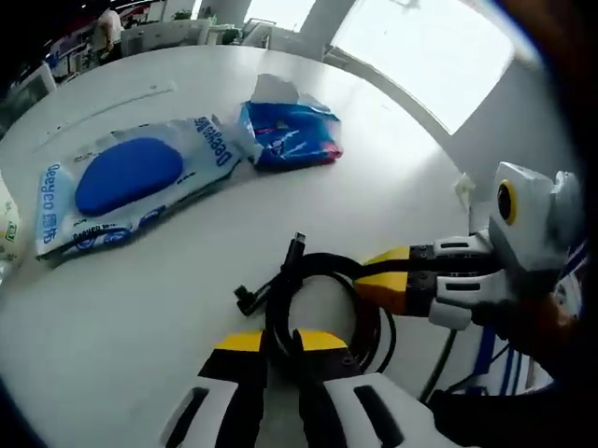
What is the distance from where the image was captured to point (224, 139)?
0.184m

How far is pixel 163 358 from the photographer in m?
0.099

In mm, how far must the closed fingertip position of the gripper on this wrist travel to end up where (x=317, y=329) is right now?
39

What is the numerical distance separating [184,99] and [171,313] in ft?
0.994

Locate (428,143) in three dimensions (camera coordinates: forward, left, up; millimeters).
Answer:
(549, -523, 354)

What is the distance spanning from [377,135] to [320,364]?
0.415 m

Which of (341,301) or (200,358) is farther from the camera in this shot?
(341,301)

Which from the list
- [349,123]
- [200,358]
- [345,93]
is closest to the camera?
[200,358]

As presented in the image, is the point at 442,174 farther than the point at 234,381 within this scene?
Yes

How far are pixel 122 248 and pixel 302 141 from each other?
8.23 inches

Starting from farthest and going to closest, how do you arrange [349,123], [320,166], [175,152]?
[349,123] → [320,166] → [175,152]

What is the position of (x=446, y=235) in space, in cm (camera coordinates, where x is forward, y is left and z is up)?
(28.0, -28.7, 0.3)

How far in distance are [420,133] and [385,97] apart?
0.292 m

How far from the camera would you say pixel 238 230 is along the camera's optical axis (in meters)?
0.161

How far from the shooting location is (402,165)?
32.2cm

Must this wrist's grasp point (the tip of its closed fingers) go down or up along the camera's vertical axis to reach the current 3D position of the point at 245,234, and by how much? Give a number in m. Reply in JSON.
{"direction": "up", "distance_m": 0.052}

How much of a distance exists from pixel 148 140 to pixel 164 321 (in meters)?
0.177

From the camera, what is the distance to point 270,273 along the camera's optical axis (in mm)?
154

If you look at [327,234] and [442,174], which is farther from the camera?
[442,174]

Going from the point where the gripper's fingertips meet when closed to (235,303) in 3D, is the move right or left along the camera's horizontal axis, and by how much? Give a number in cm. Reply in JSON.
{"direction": "left", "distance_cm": 3.7}

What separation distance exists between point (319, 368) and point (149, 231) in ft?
0.509

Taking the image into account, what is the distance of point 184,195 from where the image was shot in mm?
152

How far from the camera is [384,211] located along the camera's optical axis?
233 mm

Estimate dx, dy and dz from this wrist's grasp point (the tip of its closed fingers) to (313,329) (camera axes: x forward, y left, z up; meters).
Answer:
(0.020, -0.021, -0.023)

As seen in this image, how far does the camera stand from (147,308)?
11.1cm

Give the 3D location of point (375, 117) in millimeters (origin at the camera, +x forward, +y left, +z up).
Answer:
(409, -221, 310)

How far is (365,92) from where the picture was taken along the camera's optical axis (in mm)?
539
